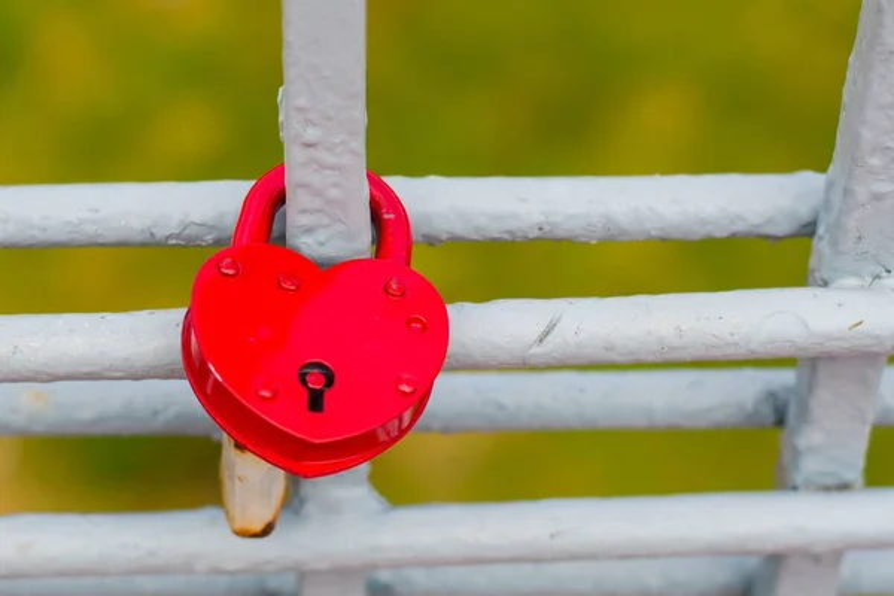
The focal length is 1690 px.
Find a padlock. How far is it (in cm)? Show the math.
Position in the image: (315, 341)
Edges: (246, 195), (371, 458)
Size in the image = sqrt((371 - 246)^2 + (458 - 195)^2) = 291 px
Real size: about 6.6 cm
Depth = focal length * real size / size in the image = 1690 * 6.6 / 291 = 38.3 cm
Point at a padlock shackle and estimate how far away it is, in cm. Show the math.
Position in the image: (276, 198)
Edges: (243, 206), (409, 225)
Size in the image = sqrt((409 - 243)^2 + (225 - 206)^2) = 167 px
Real size: about 4.1 cm
Depth = focal length * real size / size in the image = 1690 * 4.1 / 167 = 41.5 cm
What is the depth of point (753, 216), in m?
0.443
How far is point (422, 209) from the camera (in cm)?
43.4
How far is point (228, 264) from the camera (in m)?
0.388
